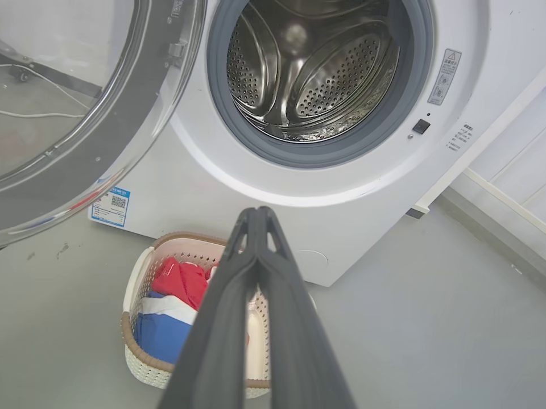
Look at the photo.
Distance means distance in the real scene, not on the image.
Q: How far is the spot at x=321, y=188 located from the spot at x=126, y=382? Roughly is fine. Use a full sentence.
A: distance from the spot at x=321, y=188 to the spot at x=126, y=382 is roughly 48 centimeters
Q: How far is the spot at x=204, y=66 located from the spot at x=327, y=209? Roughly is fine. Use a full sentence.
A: distance from the spot at x=204, y=66 to the spot at x=327, y=209 is roughly 35 centimeters
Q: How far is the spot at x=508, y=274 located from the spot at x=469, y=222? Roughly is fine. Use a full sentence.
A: distance from the spot at x=508, y=274 to the spot at x=469, y=222 is roughly 38 centimeters
